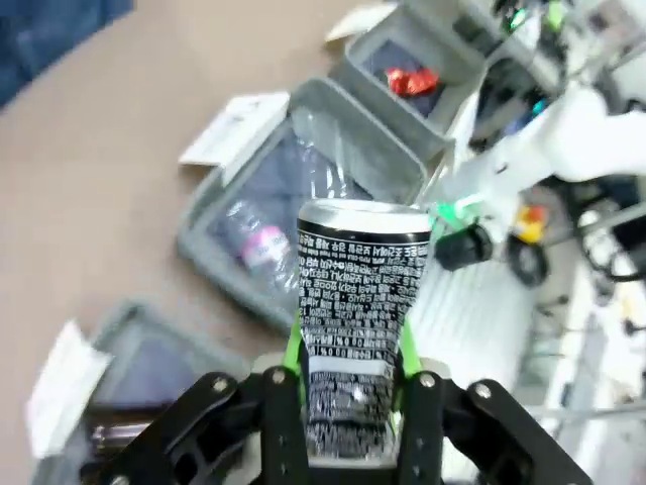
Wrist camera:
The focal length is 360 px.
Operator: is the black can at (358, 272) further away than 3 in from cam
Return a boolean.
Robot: True
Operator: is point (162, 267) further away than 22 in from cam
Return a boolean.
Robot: False
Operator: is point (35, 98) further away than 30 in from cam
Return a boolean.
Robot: False
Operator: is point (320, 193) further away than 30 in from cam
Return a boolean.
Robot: False
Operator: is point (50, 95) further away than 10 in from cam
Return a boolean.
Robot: True
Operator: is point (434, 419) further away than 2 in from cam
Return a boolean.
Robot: True
